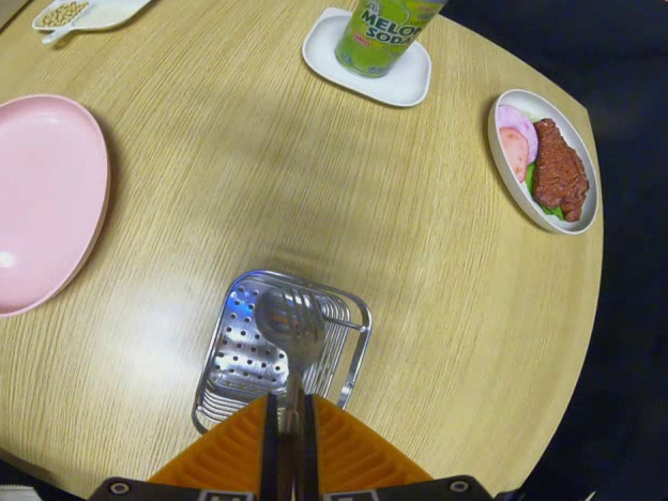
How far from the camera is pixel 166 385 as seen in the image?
224 millimetres

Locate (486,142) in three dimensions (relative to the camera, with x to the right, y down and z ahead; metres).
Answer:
(0.172, -0.135, 0.346)

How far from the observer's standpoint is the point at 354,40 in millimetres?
258

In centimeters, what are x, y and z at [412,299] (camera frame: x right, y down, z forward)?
(6.9, 4.8, 29.7)

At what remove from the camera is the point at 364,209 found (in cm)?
29.6

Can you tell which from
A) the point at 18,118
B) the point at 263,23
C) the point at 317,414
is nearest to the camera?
the point at 317,414

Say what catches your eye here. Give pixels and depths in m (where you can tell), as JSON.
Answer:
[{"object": "pink plate", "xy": [17, 202], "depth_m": 0.198}, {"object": "round wooden table", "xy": [240, 138], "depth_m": 0.271}, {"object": "melon soda bottle", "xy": [396, 10], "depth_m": 0.200}, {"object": "metal spoon", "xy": [286, 316]}, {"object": "wire cutlery holder", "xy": [238, 362]}]

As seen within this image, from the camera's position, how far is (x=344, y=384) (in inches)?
10.42

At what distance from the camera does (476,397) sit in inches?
12.06

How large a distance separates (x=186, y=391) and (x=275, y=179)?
0.672ft

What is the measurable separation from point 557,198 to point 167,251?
0.388 metres

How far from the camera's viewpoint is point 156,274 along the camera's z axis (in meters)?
0.235

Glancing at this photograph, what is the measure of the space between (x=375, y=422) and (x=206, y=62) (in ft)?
1.337

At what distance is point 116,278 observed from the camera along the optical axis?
0.223m

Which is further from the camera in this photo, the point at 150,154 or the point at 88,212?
the point at 150,154

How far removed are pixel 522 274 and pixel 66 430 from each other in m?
0.468

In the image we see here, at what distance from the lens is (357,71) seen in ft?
0.981

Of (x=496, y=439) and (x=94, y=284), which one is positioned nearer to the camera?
(x=94, y=284)
